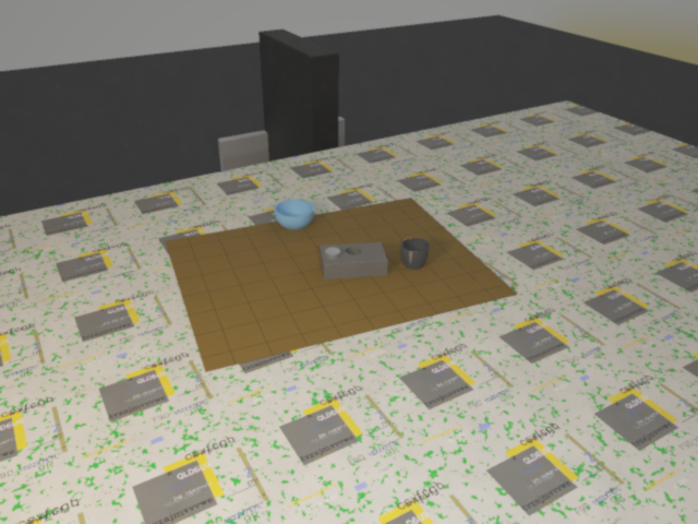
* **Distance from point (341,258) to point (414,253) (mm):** 129
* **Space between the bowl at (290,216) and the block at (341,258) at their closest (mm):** 107
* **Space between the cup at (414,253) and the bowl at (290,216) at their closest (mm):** 207
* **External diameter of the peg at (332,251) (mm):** 27
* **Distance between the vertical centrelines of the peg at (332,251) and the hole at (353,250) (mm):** 40
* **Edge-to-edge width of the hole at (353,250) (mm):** 29
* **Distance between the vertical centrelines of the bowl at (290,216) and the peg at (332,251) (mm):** 188
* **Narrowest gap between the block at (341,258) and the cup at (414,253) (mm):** 30
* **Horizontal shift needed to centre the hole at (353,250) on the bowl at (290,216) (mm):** 193
